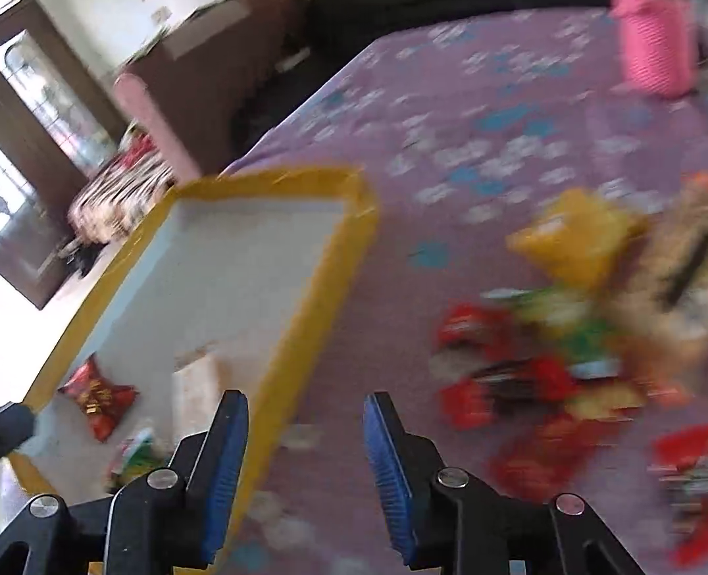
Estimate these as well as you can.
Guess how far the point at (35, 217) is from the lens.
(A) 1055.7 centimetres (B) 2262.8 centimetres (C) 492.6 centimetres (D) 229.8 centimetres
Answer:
D
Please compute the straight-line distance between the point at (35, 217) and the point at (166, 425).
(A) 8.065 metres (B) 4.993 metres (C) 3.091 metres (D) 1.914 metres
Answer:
C
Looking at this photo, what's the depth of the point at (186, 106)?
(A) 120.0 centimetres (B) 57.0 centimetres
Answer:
A
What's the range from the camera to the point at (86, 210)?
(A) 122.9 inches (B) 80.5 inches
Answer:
B
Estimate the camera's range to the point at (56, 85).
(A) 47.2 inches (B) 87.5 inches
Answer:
B
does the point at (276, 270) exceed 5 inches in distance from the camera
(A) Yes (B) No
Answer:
A
